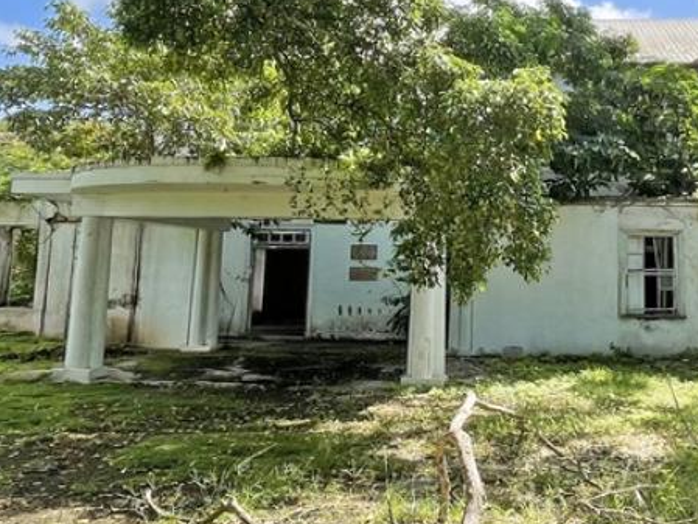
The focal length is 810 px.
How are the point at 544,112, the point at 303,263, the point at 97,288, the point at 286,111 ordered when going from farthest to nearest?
the point at 303,263
the point at 97,288
the point at 286,111
the point at 544,112

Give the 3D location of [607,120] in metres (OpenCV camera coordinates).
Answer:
(4.01, -2.18, 11.83)

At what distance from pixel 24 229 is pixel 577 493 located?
585 inches

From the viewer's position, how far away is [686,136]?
38.0 feet

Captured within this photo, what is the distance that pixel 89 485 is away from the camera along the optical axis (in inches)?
244

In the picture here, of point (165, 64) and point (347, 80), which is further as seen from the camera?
point (165, 64)

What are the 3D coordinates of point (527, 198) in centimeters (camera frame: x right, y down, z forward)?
(156, -55, 676)

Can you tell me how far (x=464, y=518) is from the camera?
4266 millimetres

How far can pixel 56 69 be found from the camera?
48.5 feet

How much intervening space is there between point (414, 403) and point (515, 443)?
2.35 m

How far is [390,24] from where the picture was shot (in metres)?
6.81

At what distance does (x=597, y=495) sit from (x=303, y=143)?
5.16 m

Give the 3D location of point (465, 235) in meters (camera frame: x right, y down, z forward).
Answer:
(1.00, -0.23, 6.63)

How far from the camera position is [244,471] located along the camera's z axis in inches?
242

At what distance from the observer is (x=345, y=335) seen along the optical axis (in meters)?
15.2

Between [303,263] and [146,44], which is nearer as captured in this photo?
[146,44]

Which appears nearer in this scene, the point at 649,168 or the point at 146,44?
the point at 146,44

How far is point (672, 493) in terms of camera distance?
168 inches

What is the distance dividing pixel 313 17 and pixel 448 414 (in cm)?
393

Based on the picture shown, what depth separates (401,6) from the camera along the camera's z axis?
6.79 metres

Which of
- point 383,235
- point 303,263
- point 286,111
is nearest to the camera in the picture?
point 286,111

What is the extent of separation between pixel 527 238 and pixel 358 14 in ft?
7.86

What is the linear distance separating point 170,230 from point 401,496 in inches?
399
